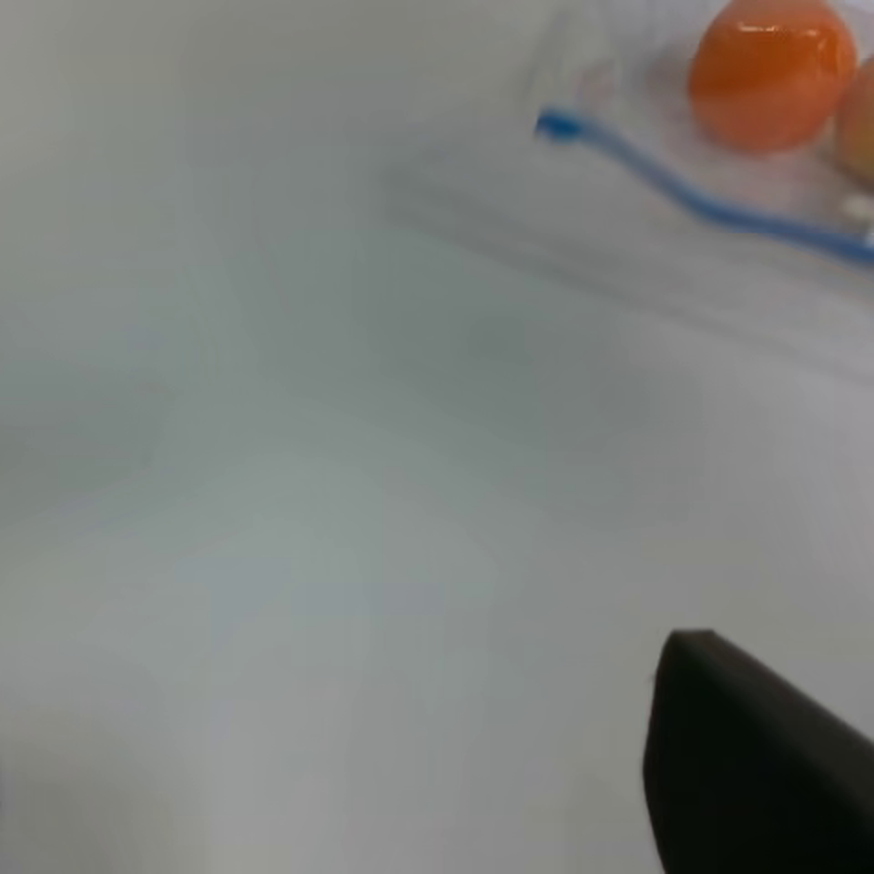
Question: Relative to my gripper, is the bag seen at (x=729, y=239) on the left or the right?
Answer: Right.

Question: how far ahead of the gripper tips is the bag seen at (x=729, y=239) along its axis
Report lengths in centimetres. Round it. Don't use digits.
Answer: Thirty-eight centimetres.

